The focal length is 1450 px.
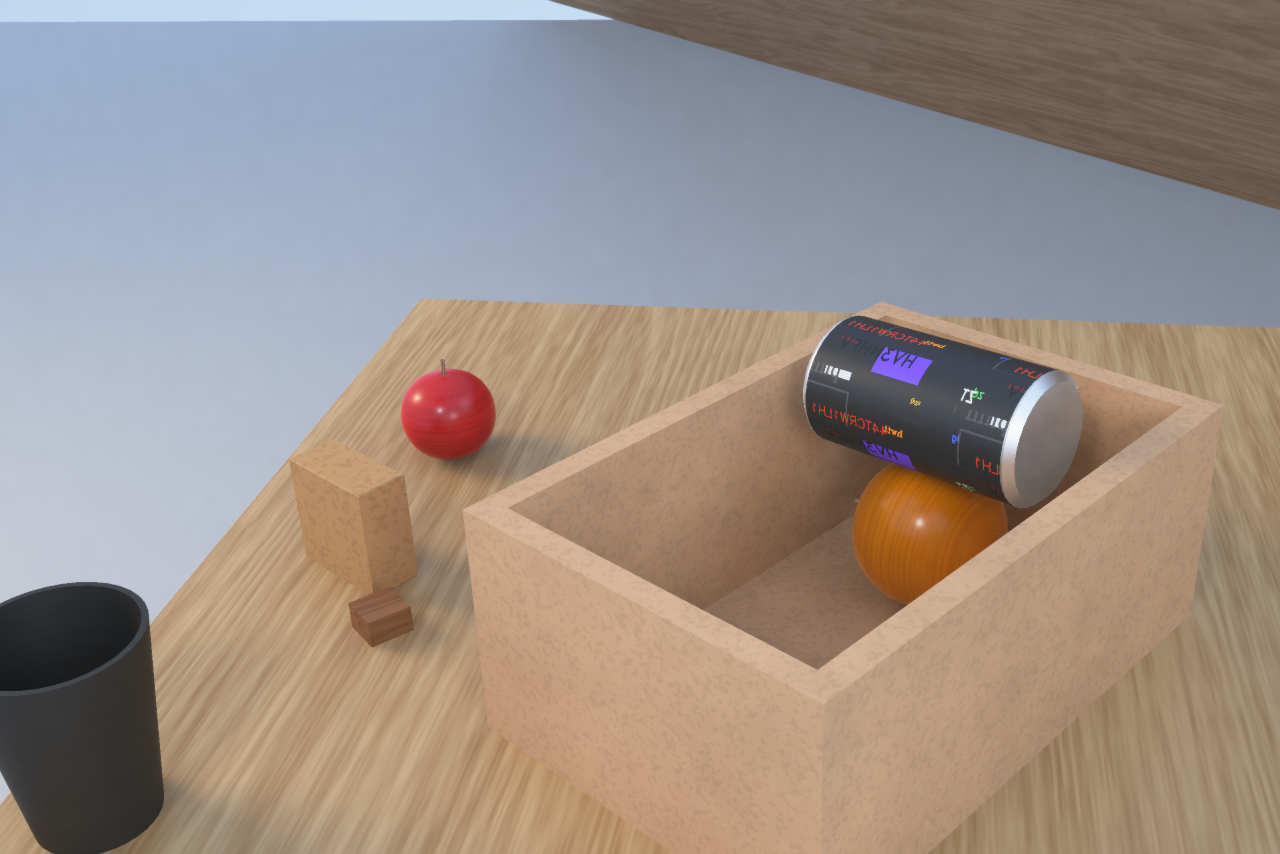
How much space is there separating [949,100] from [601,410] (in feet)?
10.17

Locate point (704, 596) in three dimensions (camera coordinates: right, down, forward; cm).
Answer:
(3.4, 8.8, 75.4)

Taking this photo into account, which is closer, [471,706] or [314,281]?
[471,706]

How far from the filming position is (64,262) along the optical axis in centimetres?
314.8

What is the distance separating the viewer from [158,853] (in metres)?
0.62

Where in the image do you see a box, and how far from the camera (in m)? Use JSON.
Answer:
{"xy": [354, 516], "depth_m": 0.766}

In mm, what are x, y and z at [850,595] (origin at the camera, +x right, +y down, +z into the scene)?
(111, 89, 763)

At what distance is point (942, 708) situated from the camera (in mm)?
569

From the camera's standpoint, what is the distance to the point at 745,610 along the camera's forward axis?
29.74 inches

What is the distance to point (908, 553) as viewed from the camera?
27.84 inches

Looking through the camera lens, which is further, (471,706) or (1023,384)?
(471,706)

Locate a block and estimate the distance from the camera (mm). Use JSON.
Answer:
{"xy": [381, 616], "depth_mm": 744}

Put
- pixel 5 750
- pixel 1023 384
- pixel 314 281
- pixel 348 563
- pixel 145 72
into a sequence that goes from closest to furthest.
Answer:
pixel 5 750 < pixel 1023 384 < pixel 348 563 < pixel 314 281 < pixel 145 72

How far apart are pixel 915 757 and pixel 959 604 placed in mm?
64

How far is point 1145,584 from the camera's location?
2.240ft

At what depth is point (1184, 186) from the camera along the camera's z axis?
3.26m

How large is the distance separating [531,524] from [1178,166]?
302.1 centimetres

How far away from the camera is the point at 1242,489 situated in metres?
0.85

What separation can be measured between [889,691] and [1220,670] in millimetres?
252
